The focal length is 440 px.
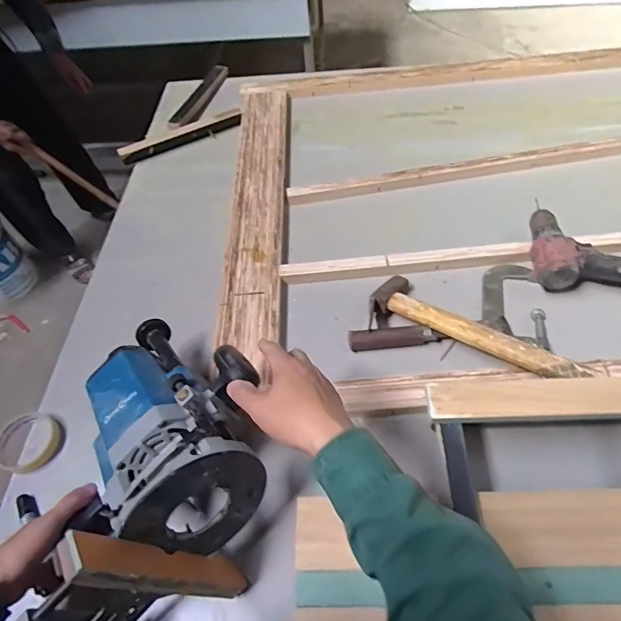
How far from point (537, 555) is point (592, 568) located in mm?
53

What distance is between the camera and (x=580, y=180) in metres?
0.823

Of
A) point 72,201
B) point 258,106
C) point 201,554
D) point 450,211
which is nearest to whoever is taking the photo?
point 201,554

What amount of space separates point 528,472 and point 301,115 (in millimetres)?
866

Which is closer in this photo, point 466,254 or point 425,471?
point 425,471

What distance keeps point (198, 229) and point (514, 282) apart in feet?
1.912

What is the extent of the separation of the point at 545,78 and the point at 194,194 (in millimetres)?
835

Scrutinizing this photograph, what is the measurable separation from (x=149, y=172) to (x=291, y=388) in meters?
0.771

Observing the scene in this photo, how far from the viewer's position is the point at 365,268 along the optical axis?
0.751m

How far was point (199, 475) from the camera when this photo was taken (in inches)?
16.74

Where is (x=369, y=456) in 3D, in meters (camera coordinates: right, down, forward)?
(0.045, 0.111, 0.331)

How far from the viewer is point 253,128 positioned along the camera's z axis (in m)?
0.977

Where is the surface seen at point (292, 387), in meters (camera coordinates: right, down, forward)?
(-0.015, 0.067, 0.382)

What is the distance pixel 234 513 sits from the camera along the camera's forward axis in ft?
1.590

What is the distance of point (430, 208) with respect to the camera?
791mm

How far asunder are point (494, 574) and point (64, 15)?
1.674 meters

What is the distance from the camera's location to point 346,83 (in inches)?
41.16

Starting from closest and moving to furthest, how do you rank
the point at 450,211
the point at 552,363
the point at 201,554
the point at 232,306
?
the point at 201,554 < the point at 552,363 < the point at 232,306 < the point at 450,211

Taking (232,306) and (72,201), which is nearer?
(232,306)

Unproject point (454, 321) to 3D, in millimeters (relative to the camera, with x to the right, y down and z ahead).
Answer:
(210, 16, 630)

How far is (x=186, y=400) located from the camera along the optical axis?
49.7cm

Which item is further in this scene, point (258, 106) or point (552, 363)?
point (258, 106)

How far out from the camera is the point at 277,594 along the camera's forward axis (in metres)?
0.510
